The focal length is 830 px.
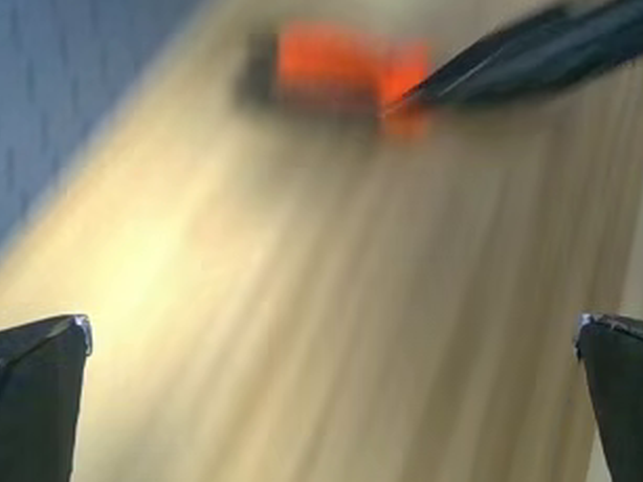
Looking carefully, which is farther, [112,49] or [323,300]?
[112,49]

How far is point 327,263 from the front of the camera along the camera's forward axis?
1.076 ft

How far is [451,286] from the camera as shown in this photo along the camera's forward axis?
0.324 metres

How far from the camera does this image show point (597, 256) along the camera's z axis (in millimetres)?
336

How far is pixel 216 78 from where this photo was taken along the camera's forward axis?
15.67 inches

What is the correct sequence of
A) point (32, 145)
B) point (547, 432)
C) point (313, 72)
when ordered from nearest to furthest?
point (547, 432) → point (32, 145) → point (313, 72)

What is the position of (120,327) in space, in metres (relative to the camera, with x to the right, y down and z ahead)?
(-0.074, 0.032, 0.301)

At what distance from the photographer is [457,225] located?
1.131ft

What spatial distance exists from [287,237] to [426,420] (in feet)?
0.312

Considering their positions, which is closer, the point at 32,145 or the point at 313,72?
the point at 32,145

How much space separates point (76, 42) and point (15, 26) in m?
0.042

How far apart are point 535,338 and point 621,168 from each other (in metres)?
0.106

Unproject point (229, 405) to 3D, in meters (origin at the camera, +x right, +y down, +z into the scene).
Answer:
(-0.032, 0.057, 0.283)

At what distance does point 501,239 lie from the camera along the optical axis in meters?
0.340

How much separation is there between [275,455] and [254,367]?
3.5 cm

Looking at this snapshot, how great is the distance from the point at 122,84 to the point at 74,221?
0.078 metres

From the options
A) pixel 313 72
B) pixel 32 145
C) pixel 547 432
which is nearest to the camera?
pixel 547 432

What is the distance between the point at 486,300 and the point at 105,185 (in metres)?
0.164

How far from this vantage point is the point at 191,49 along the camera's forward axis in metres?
0.411

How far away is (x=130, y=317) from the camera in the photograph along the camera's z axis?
30.5cm

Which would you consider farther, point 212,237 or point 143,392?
point 212,237

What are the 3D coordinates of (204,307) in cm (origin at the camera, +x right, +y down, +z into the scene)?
(-4.5, 2.5, 31.0)

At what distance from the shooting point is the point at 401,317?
31.3 cm
